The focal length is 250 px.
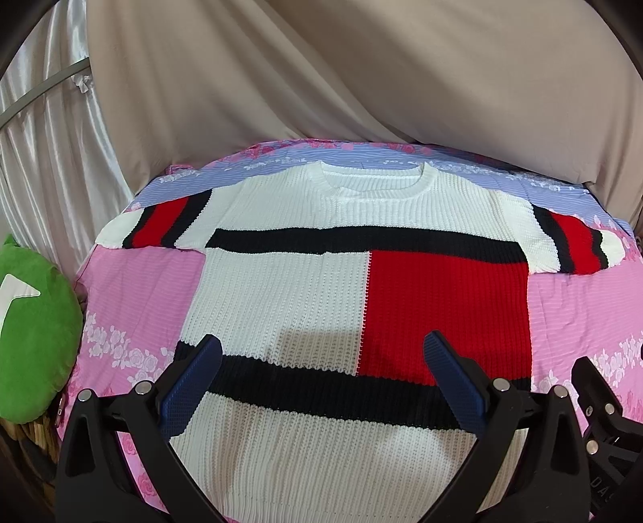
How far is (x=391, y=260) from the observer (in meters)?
0.325

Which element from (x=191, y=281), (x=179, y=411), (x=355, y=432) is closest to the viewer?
(x=179, y=411)

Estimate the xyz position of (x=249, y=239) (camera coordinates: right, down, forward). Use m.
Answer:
(-0.112, -0.036, 0.381)

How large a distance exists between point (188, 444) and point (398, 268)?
0.341 metres

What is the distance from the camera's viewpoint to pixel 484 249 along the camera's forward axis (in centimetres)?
31.3

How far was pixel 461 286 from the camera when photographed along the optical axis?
0.284 metres

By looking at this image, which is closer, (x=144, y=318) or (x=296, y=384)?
(x=296, y=384)

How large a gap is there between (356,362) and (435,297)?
0.416 feet

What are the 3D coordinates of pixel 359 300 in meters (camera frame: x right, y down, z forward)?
(0.048, 0.045, 0.295)

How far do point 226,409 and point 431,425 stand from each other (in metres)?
0.213

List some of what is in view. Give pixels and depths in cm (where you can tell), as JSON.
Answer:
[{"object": "green cushion", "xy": [36, 342]}, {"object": "knitted sweater", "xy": [306, 290], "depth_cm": 31.0}]

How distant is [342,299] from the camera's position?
29.8 cm

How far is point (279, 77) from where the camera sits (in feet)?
1.394

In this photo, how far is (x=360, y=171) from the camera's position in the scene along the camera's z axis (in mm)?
459

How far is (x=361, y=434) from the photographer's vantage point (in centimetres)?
19.4

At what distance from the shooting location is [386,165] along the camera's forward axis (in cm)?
47.6

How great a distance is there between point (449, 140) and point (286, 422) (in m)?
0.593

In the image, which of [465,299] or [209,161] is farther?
[209,161]
